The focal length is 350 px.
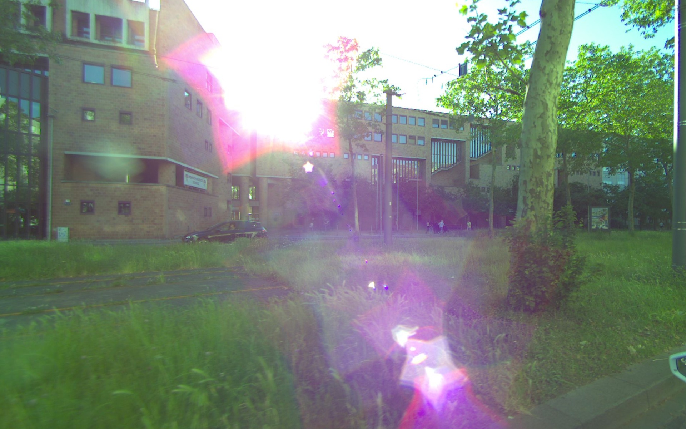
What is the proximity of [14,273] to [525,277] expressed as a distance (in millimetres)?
11176

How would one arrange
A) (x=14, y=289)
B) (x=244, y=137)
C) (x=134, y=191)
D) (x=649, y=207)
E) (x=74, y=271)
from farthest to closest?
(x=649, y=207), (x=244, y=137), (x=134, y=191), (x=74, y=271), (x=14, y=289)

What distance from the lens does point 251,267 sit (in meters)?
9.86

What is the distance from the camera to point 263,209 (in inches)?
2152

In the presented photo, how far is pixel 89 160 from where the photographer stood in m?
28.1

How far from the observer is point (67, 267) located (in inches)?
359

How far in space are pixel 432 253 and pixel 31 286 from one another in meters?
11.2

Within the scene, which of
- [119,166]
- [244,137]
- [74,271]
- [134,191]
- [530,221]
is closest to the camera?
[530,221]

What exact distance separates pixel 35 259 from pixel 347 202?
140 feet

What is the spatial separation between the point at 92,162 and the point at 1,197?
20.0 ft

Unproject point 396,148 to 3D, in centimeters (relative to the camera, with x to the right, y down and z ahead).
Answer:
(884, -1153, 6161)

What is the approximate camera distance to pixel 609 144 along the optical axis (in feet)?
120

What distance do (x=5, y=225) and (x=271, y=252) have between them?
24.3 metres

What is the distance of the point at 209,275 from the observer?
8828 millimetres

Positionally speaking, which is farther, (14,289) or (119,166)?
(119,166)

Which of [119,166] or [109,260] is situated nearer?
[109,260]

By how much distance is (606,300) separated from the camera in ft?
16.1

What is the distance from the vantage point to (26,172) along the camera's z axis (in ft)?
81.8

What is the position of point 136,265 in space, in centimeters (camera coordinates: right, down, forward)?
(-592, 131, 996)

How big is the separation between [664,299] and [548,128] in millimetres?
3014

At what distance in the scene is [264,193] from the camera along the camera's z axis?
180 ft

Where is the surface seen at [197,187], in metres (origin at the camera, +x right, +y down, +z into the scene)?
(-14.43, -2.76, 34.19)

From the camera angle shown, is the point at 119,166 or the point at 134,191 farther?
the point at 119,166
